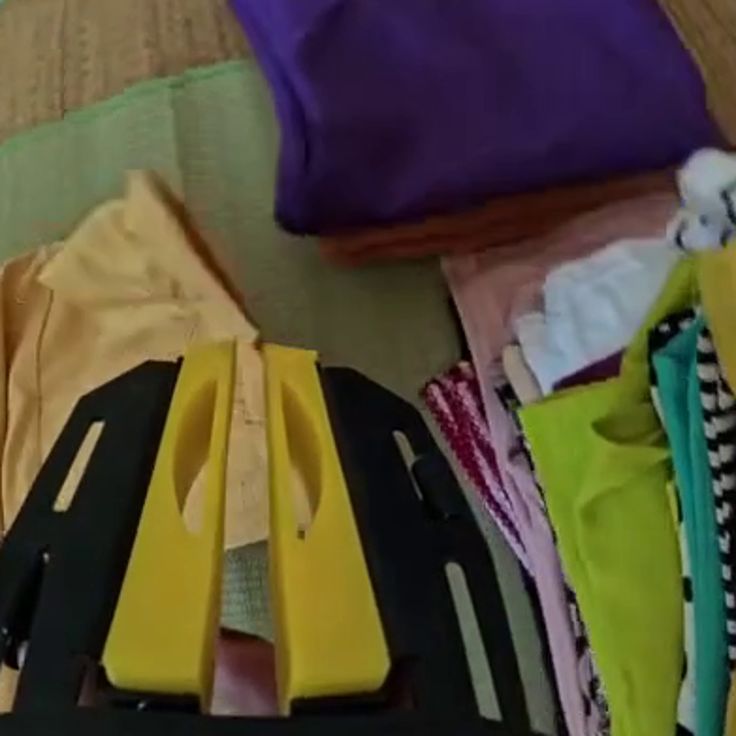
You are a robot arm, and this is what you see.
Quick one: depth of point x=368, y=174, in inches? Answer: 10.1 inches
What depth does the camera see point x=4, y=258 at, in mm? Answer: 358 millimetres
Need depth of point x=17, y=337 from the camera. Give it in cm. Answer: 33.9 centimetres
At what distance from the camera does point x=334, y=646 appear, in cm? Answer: 6.3 centimetres
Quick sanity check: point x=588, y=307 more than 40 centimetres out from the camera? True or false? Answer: False
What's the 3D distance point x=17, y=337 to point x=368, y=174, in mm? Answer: 287 millimetres
